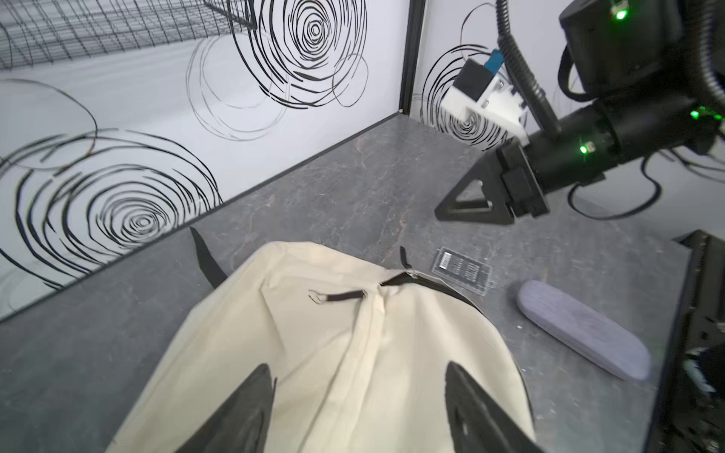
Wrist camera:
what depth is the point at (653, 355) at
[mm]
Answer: 353mm
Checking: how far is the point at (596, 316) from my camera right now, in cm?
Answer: 34.9cm
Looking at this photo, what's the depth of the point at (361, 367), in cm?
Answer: 29.6cm
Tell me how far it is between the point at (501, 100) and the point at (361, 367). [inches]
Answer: 11.9in
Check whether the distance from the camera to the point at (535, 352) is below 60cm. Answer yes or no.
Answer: yes
